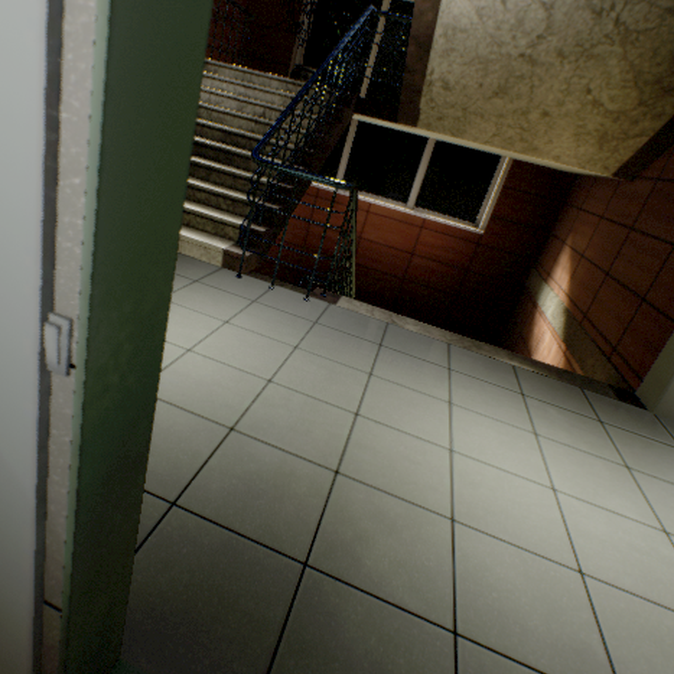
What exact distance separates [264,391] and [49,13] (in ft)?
6.88

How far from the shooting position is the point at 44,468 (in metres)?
0.64

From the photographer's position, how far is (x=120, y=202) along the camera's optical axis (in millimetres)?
524

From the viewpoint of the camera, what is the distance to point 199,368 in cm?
242

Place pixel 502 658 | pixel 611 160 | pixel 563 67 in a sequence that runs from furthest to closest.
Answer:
pixel 611 160 > pixel 563 67 > pixel 502 658

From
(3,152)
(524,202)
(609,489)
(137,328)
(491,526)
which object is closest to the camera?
(3,152)

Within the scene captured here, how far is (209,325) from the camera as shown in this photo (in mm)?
2908

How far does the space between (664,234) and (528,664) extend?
4.12 meters

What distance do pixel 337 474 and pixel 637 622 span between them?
1161 millimetres

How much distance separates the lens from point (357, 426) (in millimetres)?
2377

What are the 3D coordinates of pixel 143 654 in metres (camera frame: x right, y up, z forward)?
(-0.50, -0.81, 1.17)

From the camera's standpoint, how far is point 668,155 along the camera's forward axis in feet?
15.8

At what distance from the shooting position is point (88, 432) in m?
0.63

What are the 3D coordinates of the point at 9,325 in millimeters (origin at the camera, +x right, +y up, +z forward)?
(-415, 15, 543)

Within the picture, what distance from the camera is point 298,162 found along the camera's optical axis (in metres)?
4.94

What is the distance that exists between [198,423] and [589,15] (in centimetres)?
426

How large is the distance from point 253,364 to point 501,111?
4.14 meters

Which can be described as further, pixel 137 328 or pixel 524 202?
pixel 524 202

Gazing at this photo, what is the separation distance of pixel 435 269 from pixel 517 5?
4.98 m

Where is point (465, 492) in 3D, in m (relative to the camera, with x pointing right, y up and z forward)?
(0.56, -0.69, 2.16)

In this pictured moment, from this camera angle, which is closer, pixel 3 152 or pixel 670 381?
pixel 3 152

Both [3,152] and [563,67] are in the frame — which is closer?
[3,152]

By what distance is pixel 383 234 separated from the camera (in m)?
8.54
